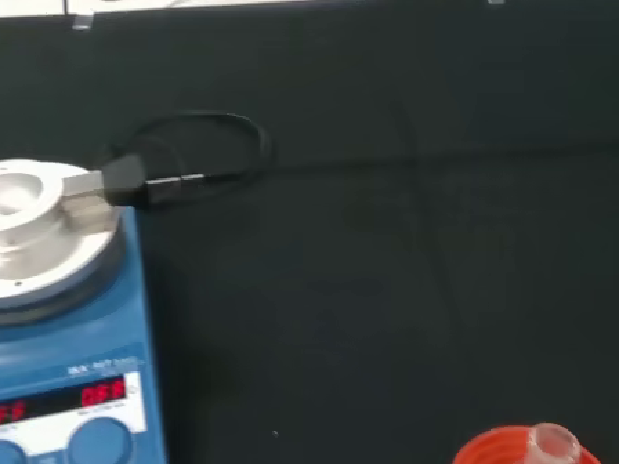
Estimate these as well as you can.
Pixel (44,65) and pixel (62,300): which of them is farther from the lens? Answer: Pixel (44,65).
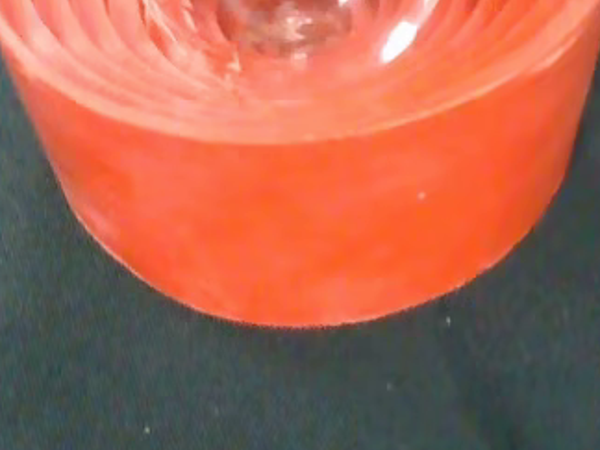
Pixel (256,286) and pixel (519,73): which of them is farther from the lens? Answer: Pixel (256,286).
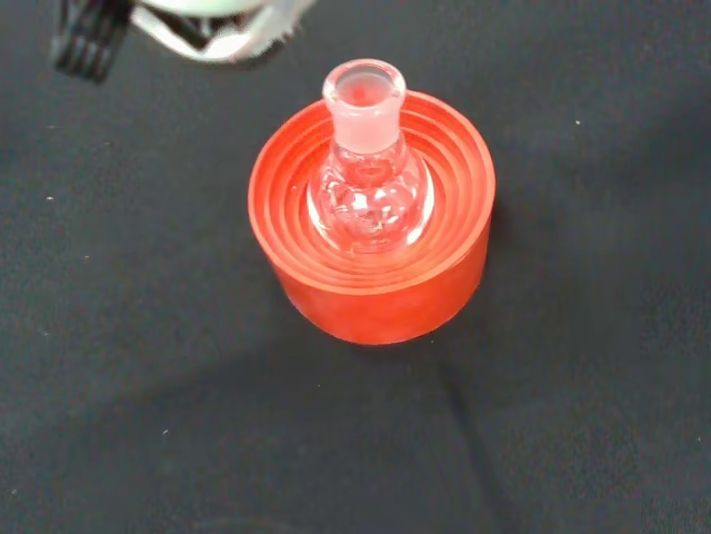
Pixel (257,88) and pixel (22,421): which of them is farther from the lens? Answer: Pixel (257,88).
